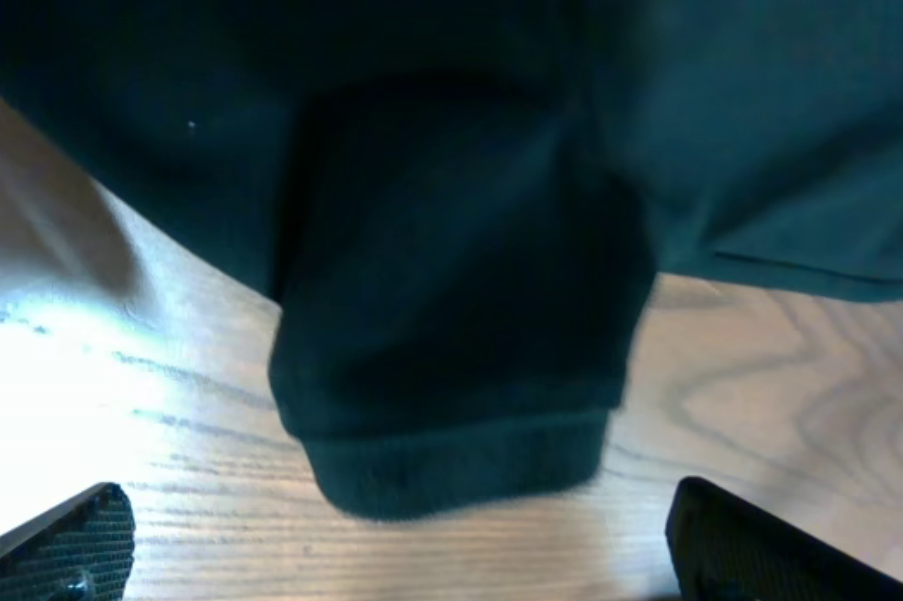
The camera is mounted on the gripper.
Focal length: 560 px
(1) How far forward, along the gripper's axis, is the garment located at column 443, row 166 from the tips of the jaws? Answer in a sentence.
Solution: Along where the gripper points, the separation between its tips and the garment located at column 443, row 166 is 3.4cm.
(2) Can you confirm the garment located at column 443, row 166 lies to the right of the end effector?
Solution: yes
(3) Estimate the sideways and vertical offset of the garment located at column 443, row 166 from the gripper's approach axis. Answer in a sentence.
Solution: The sideways and vertical offset from the gripper's axis to the garment located at column 443, row 166 is 1.1cm to the right and 5.1cm up.
